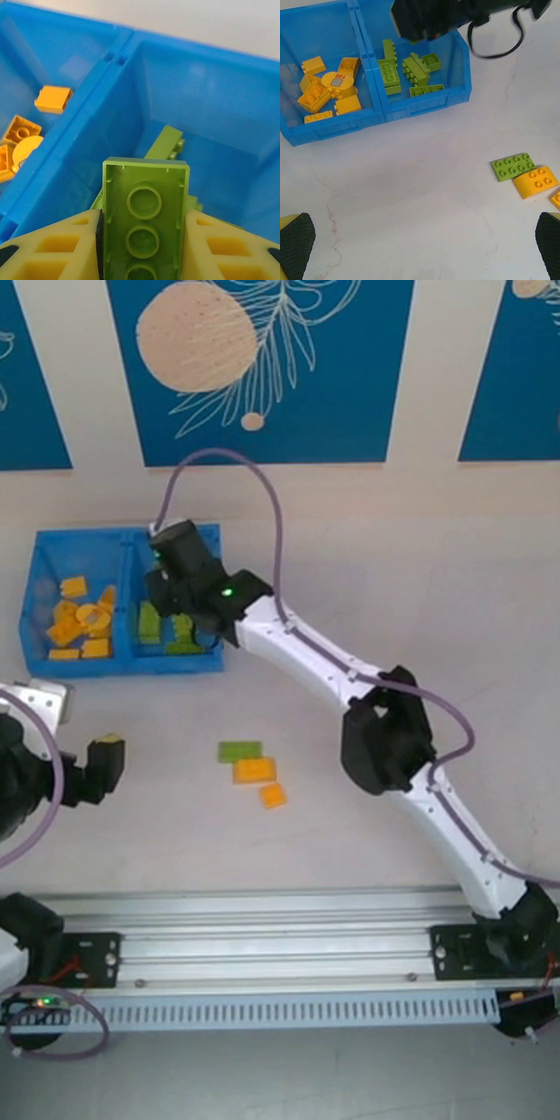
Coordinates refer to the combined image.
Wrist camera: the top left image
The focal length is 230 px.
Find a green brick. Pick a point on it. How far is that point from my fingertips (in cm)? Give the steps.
Where the fingertips would meet: pixel (141, 221), depth ≈ 9.4 cm
Green brick: pixel (145, 181), depth ≈ 8.4 cm
Forward = object depth - fingertip depth = 8.4 - 9.4 = -1.0 cm
Right of the fingertips ≈ 0.1 cm
Down from the fingertips ≈ -1.9 cm
Straight-line distance = √(forward² + right² + down²) = √((-1.0)² + 0.1² + (-1.9)²) = 2.1 cm
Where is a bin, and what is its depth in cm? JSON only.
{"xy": [78, 137], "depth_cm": 14.8}
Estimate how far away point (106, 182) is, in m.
0.084
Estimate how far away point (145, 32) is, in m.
0.185
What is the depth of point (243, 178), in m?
0.230
